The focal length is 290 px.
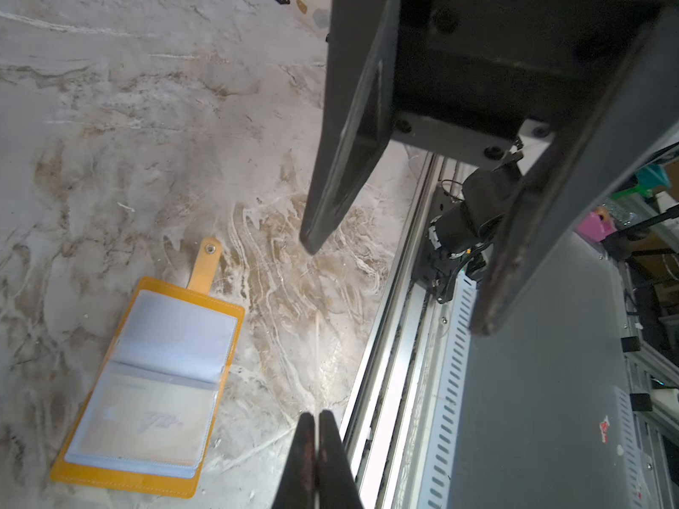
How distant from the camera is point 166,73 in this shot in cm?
37.4

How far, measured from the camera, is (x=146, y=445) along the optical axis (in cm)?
21.3

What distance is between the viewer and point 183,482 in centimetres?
21.8

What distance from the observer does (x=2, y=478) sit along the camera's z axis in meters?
0.18

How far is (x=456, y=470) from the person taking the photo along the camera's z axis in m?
0.35

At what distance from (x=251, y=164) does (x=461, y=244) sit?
320 millimetres

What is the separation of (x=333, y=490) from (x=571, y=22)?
0.12 metres

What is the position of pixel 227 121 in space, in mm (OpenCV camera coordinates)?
(-156, -170, 390)

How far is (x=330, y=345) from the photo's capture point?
333 millimetres

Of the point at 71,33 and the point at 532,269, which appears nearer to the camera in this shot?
the point at 532,269

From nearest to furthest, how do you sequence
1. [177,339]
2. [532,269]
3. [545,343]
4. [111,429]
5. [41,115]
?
[532,269]
[111,429]
[177,339]
[41,115]
[545,343]

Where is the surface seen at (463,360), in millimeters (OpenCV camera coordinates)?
(174, 142, 419)

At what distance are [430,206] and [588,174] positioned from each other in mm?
450

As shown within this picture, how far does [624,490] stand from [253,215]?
684 millimetres

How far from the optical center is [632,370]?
24.19 inches

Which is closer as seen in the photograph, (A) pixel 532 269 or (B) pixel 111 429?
(A) pixel 532 269

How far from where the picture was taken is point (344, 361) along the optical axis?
0.33 meters
